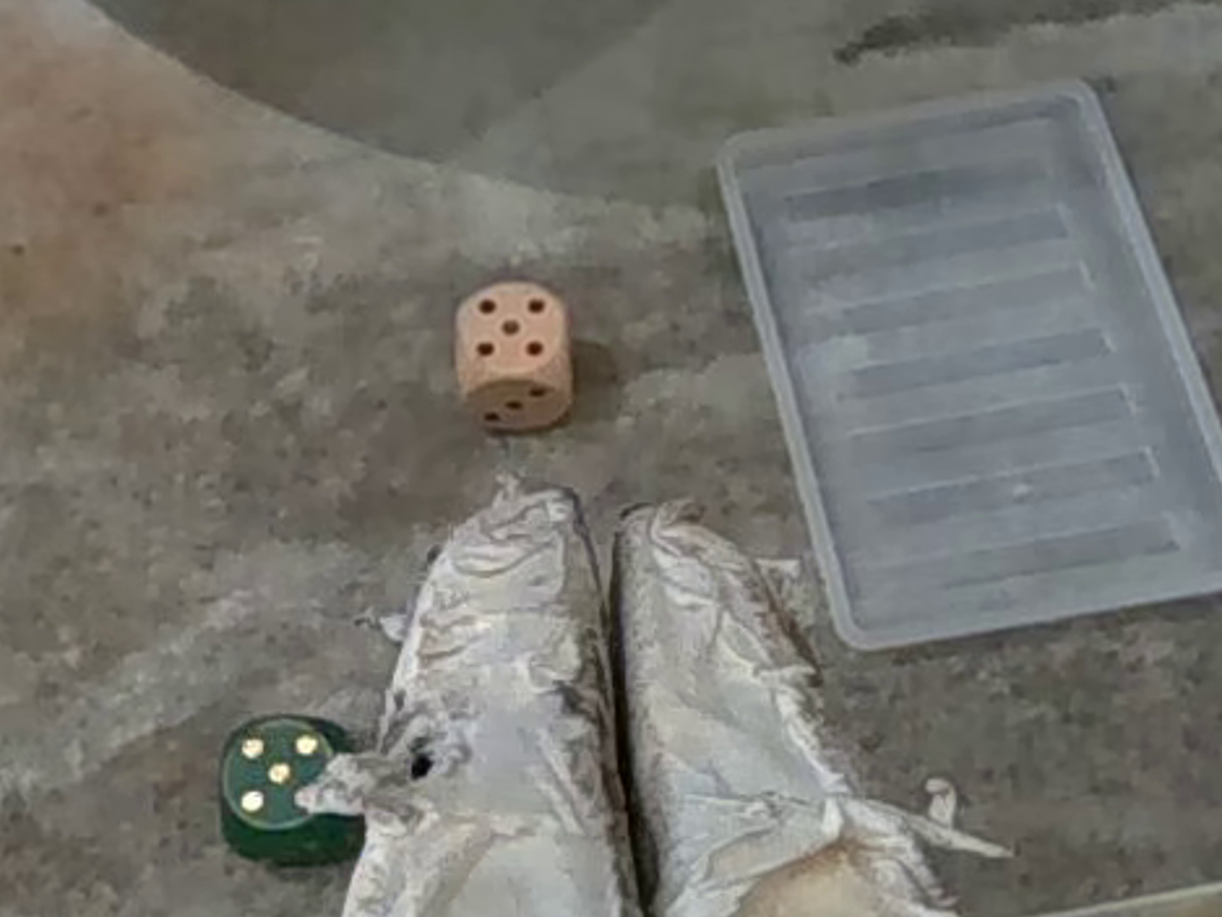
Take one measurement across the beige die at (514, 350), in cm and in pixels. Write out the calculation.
True size ≈ 6.7 cm
Edge pixels: (514, 282), (514, 433)
Apparent size = 433 − 282 = 151 px
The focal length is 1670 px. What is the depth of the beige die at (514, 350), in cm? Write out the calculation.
Depth = focal length × true size ÷ apparent size = 1670 × 6.7 ÷ 151 = 74.1 cm
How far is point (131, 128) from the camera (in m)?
0.86
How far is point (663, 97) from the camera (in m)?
0.84
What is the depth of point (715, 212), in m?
0.81
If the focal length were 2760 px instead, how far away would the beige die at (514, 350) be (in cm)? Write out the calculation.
Depth = focal length × true size ÷ apparent size = 2760 × 6.7 ÷ 151 = 122.5 cm
